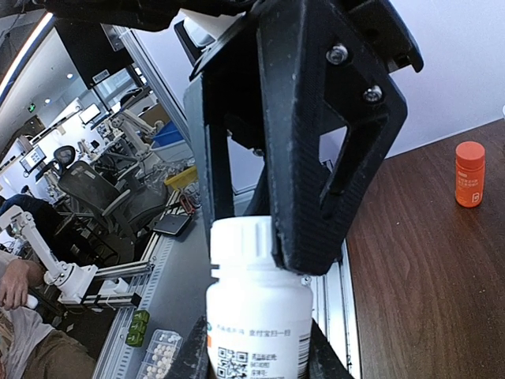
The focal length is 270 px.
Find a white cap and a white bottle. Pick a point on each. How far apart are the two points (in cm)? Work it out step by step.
White cap: at (241, 240), depth ≈ 6.8 cm
White bottle: at (258, 303), depth ≈ 6.1 cm
Gap across the image ≈ 1.5 cm
Depth gap = 6.8 − 6.1 = 0.7 cm
Distance = √(gap across the image² + depth gap²) = √(1.5² + 0.7²) = 1.7 cm
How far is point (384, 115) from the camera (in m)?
0.086
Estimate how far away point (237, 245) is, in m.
0.069
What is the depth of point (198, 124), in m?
0.101
